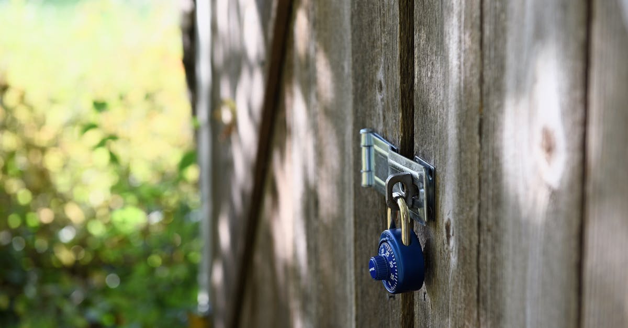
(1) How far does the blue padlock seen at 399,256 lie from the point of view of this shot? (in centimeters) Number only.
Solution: 74.0
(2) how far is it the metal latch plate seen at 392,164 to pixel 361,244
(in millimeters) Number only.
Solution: 136
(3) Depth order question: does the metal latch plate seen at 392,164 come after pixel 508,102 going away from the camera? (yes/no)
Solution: yes
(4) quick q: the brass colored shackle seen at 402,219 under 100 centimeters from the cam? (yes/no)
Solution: yes
